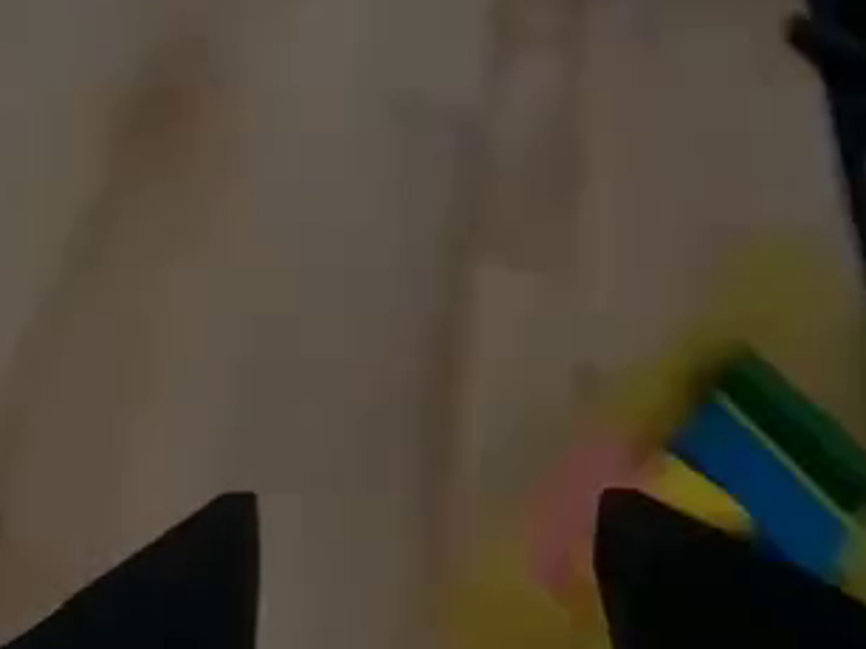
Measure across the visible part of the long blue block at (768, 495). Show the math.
Physical size ≈ 6.8 cm
Endpoints: (692, 420), (840, 567)
Size in pixels = √((840 − 692)² + (567 − 420)²) = 209 px
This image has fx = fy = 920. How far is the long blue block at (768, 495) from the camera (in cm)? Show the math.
Distance from the camera = focal length × physical size ÷ size in pixels = 920 × 6.8 ÷ 209 = 29.9 cm
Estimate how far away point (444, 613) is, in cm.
27.6
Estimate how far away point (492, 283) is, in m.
0.352
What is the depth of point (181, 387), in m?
0.285
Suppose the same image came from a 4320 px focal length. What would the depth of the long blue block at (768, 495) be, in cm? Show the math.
Distance from the camera = focal length × physical size ÷ size in pixels = 4320 × 6.8 ÷ 209 = 140.6 cm
